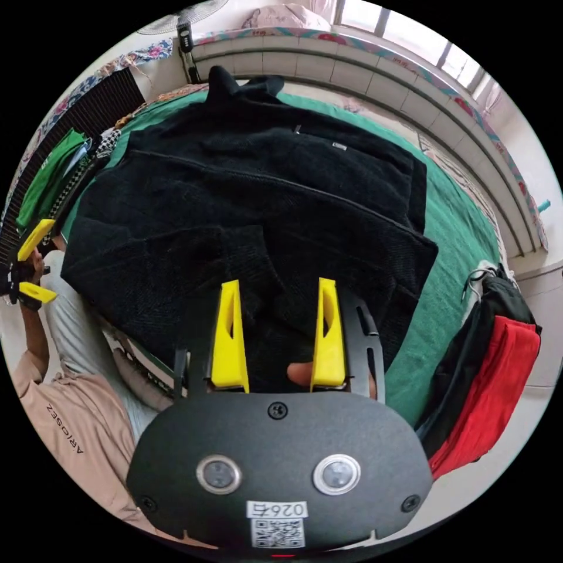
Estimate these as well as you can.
Depth reading at the point at (326, 245)? I need it in meters. Number only. -> 0.269
Quick one: depth of the point at (409, 332)? I need it in meters. Number only. -> 0.272
At what distance from the camera does the point at (327, 264) appear? I need it in meters. Number only. -> 0.262
Give the depth of the point at (191, 163) relative to the camera. I need it in meters. Number only. -> 0.292
Estimate the true distance between the point at (350, 173) and the point at (191, 163). I need it in meters. Number only. -> 0.364
How far is the point at (195, 209) from where the picture was taken? I need it in meters. Number only. -> 0.273
depth of the point at (246, 158)
I need it in meters. Number only. -> 0.304
